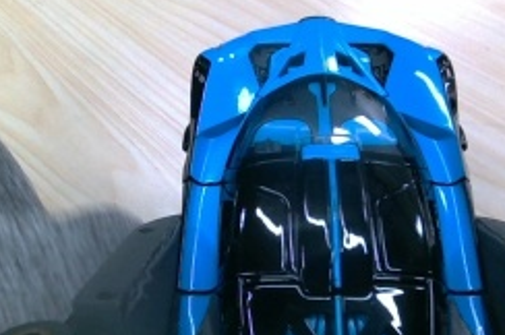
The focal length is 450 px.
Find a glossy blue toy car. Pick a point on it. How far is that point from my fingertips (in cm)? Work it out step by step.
Where the fingertips would meet: at (320, 245), depth ≈ 11.2 cm
Glossy blue toy car: at (332, 290), depth ≈ 7.5 cm
Ahead = object depth − fingertip depth = 7.5 − 11.2 = -3.7 cm
Right of the fingertips ≈ -0.1 cm
Down from the fingertips ≈ 0.5 cm
Total distance = √(ahead² + right² + down²) = √((-3.7)² + (-0.1)² + 0.5²) = 3.7 cm
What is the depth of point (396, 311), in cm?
7.5
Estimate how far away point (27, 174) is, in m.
0.240
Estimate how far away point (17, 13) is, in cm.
30.9
